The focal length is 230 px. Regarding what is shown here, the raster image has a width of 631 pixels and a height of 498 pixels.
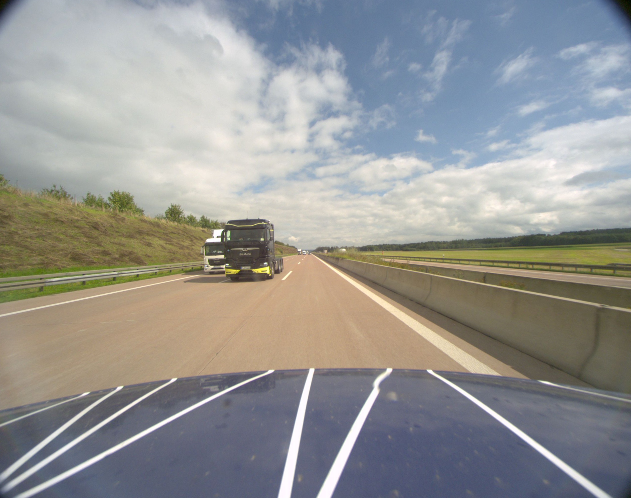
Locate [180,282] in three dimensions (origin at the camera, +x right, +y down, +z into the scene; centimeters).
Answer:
(-870, 216, 1456)

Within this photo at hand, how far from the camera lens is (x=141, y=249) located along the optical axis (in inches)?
1033

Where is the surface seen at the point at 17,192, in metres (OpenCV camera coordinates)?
(-27.38, -5.17, 20.72)

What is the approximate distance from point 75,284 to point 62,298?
5536 mm

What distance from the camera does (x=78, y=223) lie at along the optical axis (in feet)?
74.2

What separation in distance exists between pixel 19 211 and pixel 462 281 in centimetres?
3162

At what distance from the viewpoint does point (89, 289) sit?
1212 cm

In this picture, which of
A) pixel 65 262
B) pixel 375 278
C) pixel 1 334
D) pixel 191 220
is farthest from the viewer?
pixel 191 220

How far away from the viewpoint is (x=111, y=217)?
95.2ft

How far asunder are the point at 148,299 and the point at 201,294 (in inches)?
75.8

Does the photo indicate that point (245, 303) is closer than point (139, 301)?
Yes

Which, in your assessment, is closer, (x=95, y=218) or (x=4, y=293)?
(x=4, y=293)

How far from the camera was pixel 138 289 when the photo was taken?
39.4 ft

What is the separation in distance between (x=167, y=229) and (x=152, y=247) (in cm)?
1204

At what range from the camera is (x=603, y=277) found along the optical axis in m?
15.2

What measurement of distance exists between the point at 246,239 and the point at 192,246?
95.3 ft

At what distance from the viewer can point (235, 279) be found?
529 inches

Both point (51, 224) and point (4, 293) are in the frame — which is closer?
point (4, 293)

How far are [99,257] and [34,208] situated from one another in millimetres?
8137

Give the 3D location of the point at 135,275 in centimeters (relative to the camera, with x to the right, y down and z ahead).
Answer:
(-1277, 192, 1599)

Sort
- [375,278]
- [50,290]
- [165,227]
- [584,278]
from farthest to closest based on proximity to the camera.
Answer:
[165,227] > [584,278] > [50,290] > [375,278]

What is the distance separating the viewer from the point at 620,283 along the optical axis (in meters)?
12.1

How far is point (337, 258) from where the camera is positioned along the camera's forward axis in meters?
27.4
